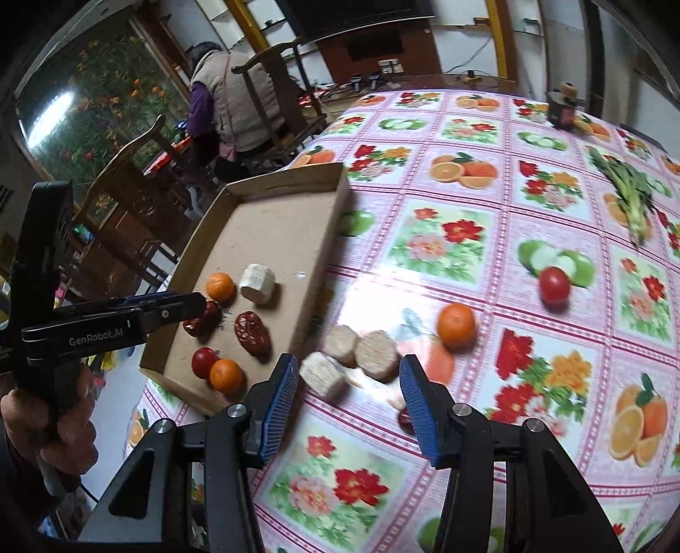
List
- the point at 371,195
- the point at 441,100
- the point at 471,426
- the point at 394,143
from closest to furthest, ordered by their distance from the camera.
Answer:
the point at 471,426, the point at 371,195, the point at 394,143, the point at 441,100

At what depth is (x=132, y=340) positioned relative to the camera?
0.342 ft

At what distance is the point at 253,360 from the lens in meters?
0.237

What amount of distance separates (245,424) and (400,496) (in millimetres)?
145

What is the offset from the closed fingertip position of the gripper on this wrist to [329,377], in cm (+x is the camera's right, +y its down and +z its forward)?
(-1.4, 2.7, 5.8)

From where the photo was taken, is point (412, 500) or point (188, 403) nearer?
point (412, 500)

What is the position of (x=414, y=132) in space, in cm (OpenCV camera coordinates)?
(10.9, -25.8, 35.7)

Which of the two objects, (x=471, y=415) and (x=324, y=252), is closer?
(x=471, y=415)

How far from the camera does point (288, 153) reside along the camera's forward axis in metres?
1.163

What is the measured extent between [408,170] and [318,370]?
0.268m

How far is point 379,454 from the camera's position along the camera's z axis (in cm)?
16.6

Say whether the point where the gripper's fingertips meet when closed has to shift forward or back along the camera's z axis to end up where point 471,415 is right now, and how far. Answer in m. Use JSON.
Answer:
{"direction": "back", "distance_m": 0.057}

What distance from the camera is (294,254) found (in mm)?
289

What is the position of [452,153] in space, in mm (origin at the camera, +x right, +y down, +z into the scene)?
(146, -193, 305)

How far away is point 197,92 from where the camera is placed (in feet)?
2.546

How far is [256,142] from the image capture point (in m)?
1.126

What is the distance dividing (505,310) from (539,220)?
117 mm

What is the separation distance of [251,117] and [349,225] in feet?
3.677

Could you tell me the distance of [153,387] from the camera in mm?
261

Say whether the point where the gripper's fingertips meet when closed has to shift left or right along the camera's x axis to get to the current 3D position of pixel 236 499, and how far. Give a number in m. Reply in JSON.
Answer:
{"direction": "left", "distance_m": 0.028}

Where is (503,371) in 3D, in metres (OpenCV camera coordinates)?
(0.117, 0.060, 0.165)

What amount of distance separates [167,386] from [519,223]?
40.5cm

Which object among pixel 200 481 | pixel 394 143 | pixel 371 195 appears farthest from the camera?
pixel 394 143

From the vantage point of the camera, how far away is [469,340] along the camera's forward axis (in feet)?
0.572

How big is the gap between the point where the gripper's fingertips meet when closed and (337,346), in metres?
0.074

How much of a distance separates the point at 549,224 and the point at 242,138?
4.440 ft

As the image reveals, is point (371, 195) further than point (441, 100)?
No
